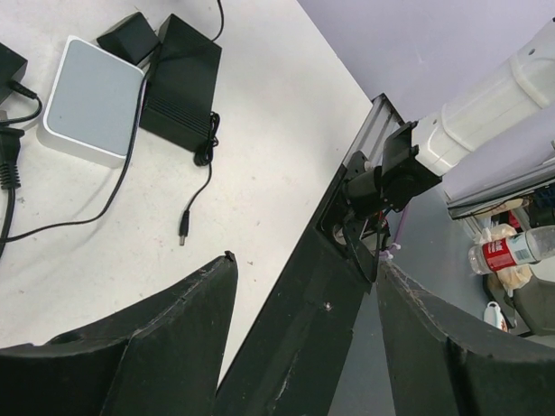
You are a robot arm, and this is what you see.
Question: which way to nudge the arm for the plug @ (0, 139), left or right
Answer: My answer: left.

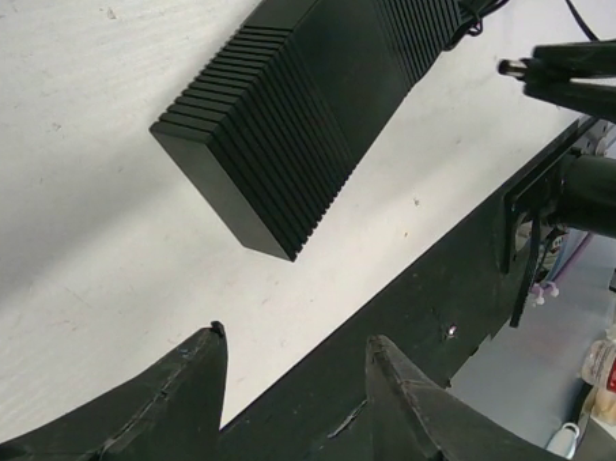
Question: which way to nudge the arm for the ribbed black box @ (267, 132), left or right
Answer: My answer: left.

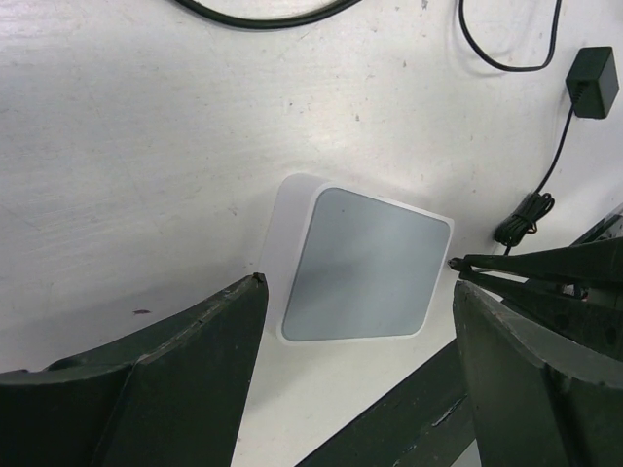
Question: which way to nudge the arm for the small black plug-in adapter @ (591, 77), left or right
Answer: My answer: right.

